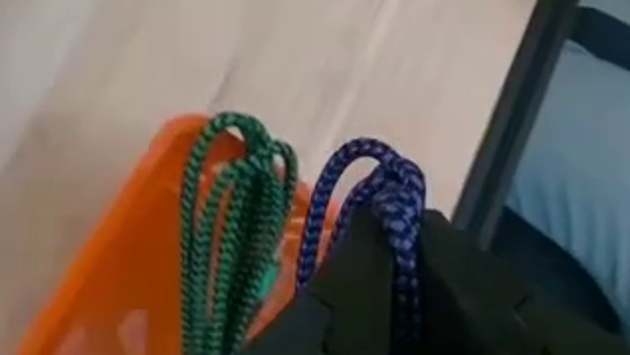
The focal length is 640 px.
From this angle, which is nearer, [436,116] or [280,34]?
[280,34]

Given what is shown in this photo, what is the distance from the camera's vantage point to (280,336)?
0.066 meters

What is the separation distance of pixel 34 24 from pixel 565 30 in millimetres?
210

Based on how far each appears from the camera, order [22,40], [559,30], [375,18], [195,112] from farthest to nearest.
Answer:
[559,30] > [375,18] > [195,112] > [22,40]

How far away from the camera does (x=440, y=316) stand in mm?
82

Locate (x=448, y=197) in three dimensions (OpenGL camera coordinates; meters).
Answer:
(0.054, -0.008, -0.255)

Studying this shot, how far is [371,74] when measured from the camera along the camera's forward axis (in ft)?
0.787

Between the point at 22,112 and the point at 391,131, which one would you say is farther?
the point at 391,131

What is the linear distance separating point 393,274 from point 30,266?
0.497 feet

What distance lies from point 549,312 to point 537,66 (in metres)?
0.217

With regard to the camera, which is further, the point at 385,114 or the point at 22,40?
the point at 385,114

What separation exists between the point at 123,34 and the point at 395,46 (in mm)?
99

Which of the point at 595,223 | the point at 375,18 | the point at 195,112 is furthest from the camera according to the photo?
the point at 595,223

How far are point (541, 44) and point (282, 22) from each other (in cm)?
11.8

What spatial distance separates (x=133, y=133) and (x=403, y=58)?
104mm

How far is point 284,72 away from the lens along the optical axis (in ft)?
0.746

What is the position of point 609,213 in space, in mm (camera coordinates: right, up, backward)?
(213, -26, -457)

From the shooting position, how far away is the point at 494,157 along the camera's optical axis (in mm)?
262

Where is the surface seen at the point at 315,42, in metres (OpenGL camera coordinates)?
(0.001, 0.049, -0.231)

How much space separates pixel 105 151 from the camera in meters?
0.207

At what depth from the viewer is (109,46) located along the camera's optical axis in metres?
0.205

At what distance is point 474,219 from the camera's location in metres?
0.259

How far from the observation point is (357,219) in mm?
103
